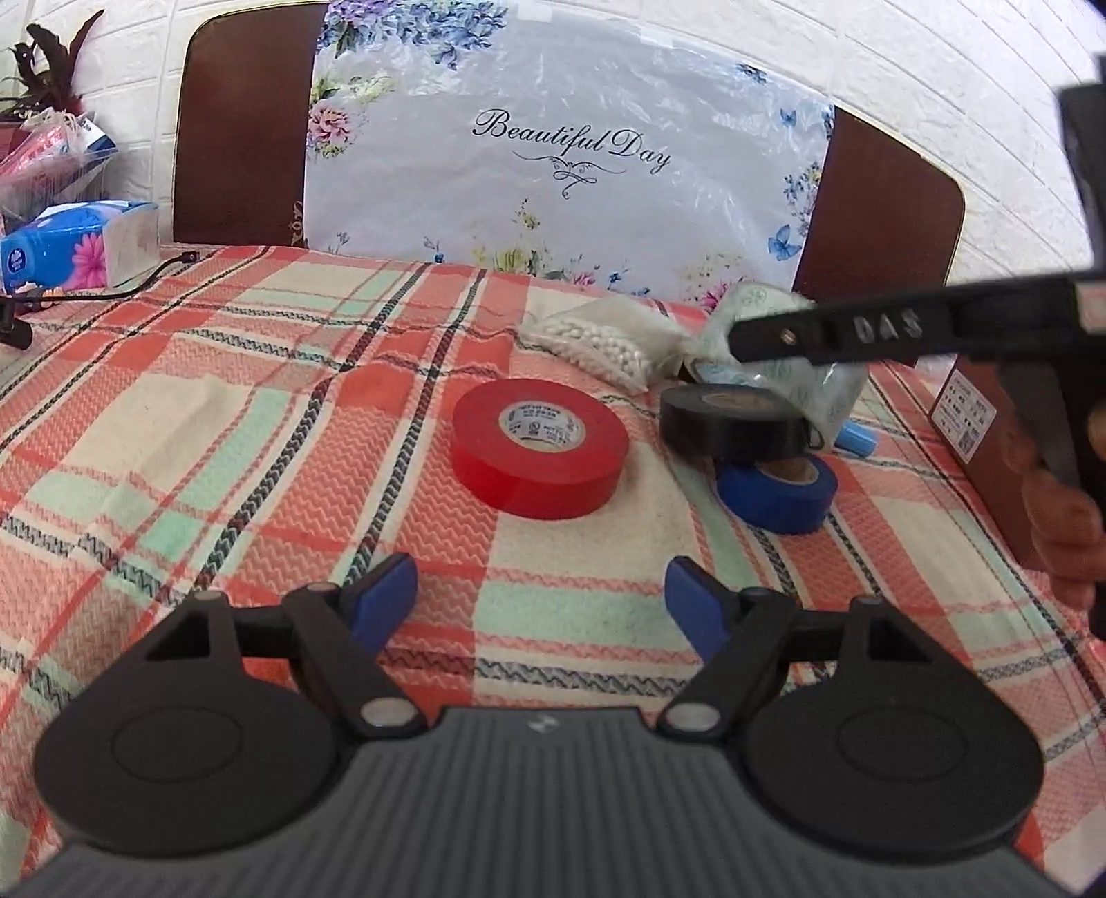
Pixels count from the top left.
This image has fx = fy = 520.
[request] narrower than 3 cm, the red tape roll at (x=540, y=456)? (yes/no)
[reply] no
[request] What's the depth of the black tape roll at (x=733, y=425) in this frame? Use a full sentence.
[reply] The distance from the camera to the black tape roll at (x=733, y=425) is 20.7 cm.
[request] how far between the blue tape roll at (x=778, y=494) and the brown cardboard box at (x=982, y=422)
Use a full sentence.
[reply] The real-world distance between the blue tape roll at (x=778, y=494) and the brown cardboard box at (x=982, y=422) is approximately 24.1 cm.
